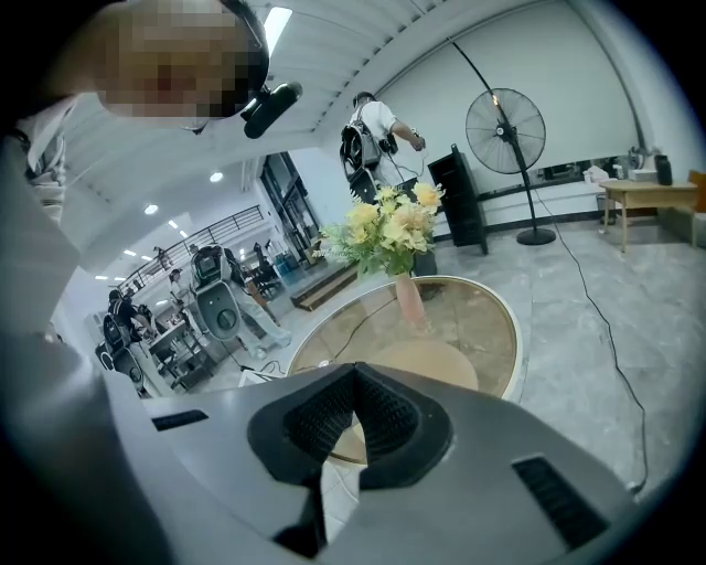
From the look of it, pixel [392, 246] is one foot from the camera.
In camera coordinates, pixel [447, 268] has a depth of five feet.
Depth-wise, of pixel [461, 191] and pixel [320, 290], the nearer is pixel [461, 191].
Pixel [306, 315] lies at roughly seven feet from the camera.
A string stretched from pixel [392, 246] to pixel [306, 315] would measure six feet.
Measured from the camera, pixel [275, 354] is five feet away.
The straight-line distance between pixel [447, 268] and pixel [267, 355] is six feet.
